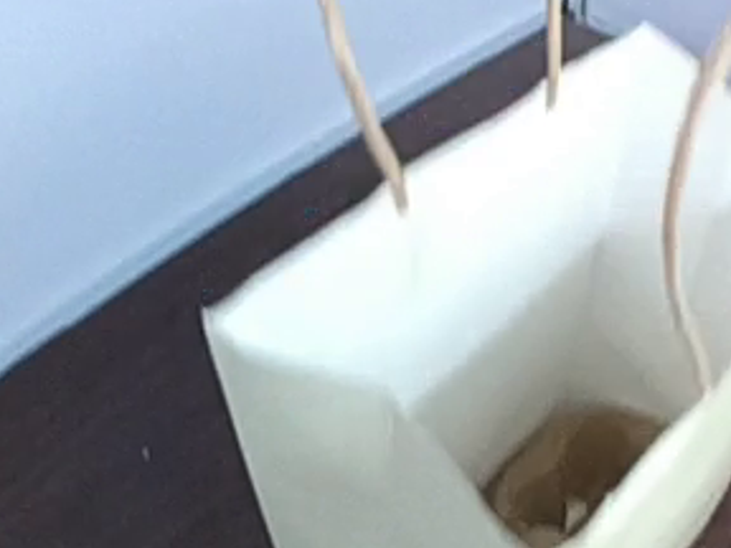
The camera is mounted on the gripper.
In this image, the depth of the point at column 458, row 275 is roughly 299mm.
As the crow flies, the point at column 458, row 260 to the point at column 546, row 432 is 210mm.
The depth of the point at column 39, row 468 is 513mm.
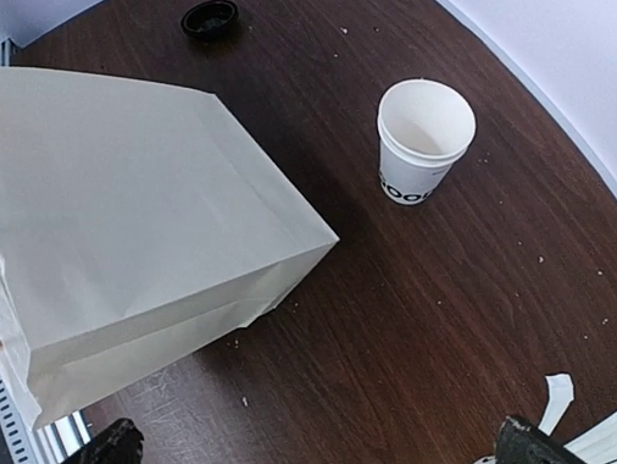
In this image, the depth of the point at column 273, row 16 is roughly 576mm.
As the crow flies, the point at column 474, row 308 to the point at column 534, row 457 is 362mm.
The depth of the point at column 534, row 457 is 72mm.
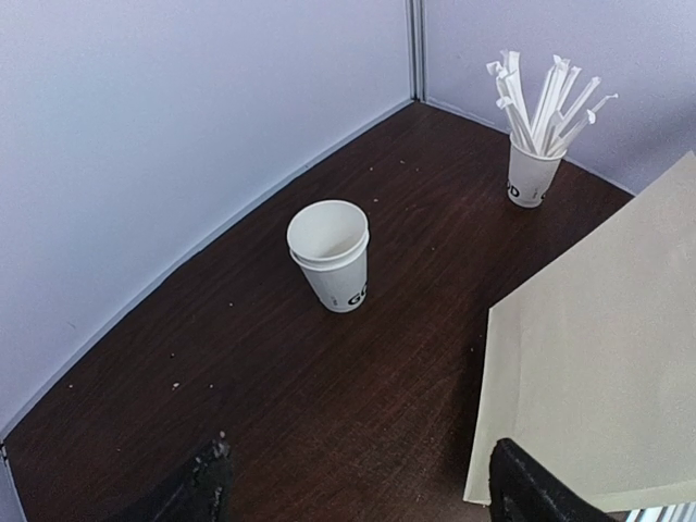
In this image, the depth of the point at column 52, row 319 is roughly 431mm.
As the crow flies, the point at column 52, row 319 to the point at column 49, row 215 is 171mm.
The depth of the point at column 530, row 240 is 505mm.
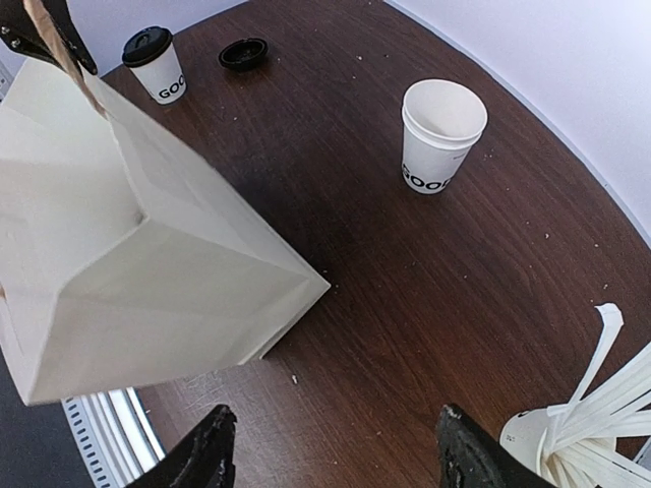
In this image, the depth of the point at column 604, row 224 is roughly 394mm.
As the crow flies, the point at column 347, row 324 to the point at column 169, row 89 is 469mm.
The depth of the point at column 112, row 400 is 337mm.
